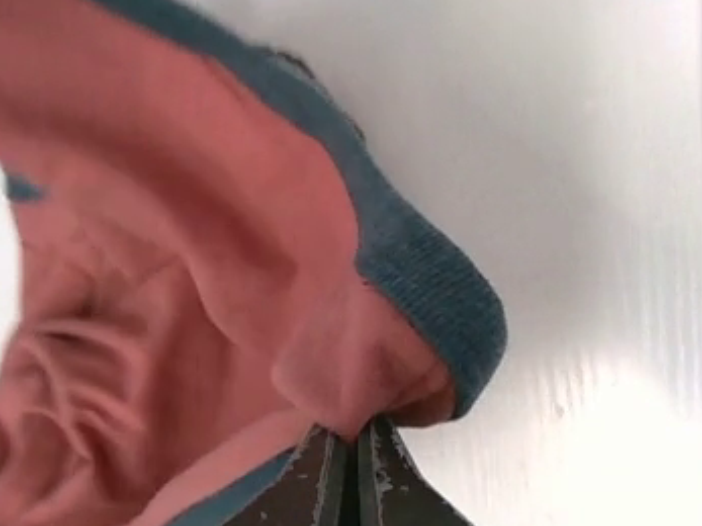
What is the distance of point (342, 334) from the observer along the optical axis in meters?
0.139

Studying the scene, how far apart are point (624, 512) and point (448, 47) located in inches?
7.77

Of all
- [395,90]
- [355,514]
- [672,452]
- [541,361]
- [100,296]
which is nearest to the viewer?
[355,514]

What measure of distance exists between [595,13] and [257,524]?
0.875ft

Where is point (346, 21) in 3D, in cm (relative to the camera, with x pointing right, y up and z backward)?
(-0.1, 10.4, -35.1)

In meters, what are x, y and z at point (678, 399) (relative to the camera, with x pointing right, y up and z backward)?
(0.121, -0.050, -0.285)

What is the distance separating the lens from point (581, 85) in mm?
304

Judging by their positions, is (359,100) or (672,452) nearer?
(672,452)

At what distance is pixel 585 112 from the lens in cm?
30.3

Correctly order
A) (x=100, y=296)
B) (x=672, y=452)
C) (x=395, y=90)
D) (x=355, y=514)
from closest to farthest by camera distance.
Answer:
(x=355, y=514) < (x=672, y=452) < (x=395, y=90) < (x=100, y=296)

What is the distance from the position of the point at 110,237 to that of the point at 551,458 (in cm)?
21.6

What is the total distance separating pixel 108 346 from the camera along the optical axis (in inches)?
14.11

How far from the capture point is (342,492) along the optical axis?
10.2 cm

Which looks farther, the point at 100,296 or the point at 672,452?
the point at 100,296

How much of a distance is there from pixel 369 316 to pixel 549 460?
0.197 metres

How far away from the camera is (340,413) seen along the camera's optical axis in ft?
0.433

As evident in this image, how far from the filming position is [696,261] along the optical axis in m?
0.284

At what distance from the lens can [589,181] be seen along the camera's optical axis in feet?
0.991

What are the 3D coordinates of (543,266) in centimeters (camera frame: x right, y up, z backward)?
(7.5, -0.1, -30.9)

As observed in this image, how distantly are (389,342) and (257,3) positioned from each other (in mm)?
275

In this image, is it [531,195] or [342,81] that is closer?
[531,195]

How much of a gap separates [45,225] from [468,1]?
22.3cm

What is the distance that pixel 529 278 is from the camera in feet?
1.023
